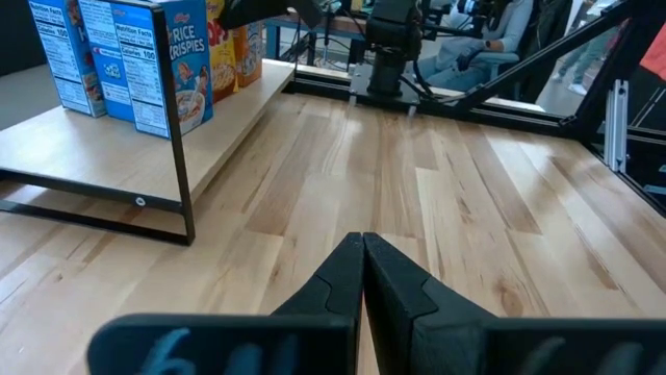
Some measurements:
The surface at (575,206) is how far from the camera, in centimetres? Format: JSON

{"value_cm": 41.4}

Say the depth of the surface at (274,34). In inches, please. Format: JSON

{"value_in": 63.3}

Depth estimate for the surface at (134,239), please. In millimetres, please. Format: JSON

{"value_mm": 276}

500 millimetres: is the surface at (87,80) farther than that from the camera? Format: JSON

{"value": false}

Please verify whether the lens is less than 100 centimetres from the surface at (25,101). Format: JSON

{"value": false}

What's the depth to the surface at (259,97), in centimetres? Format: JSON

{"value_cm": 45.1}

